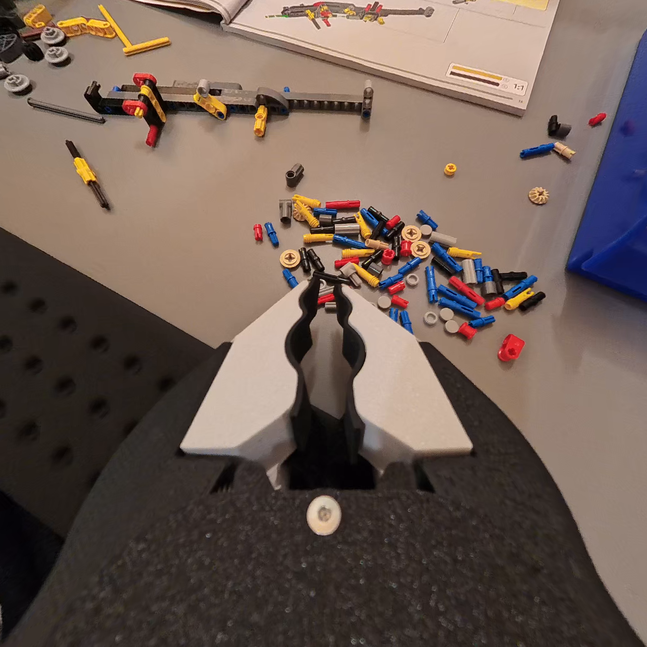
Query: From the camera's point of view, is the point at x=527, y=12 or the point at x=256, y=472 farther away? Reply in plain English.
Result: Out of the point at x=256, y=472 and the point at x=527, y=12, the one further from the camera is the point at x=527, y=12.
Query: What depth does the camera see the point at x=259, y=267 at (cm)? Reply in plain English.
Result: The estimated depth of the point at x=259, y=267 from the camera is 18.5 centimetres.
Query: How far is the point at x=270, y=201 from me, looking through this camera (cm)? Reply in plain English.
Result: The point at x=270, y=201 is at a depth of 20.0 centimetres.
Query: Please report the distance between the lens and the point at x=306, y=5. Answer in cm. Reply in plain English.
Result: The range from the camera to the point at x=306, y=5 is 25.7 centimetres.
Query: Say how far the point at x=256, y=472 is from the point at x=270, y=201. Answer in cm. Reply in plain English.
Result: The estimated distance from the point at x=270, y=201 to the point at x=256, y=472 is 18.3 centimetres.
